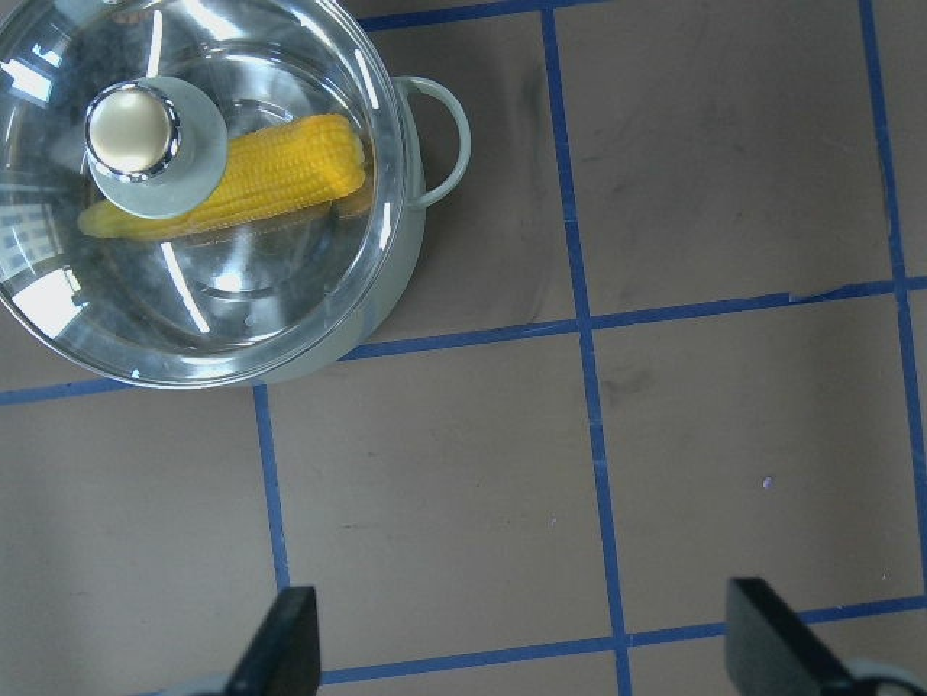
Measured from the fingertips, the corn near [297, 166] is 308 millimeters away.
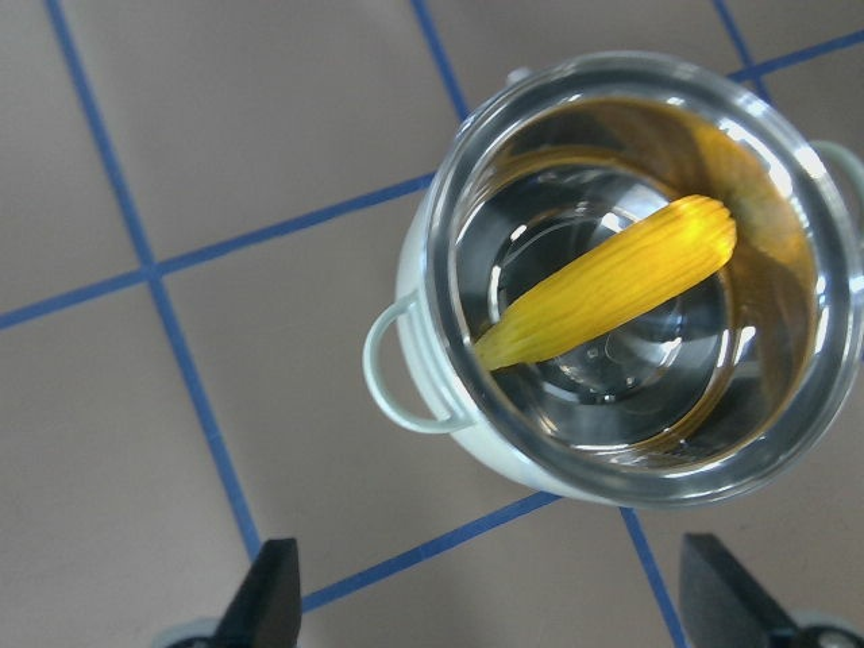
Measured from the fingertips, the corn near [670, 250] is 249 millimeters away.
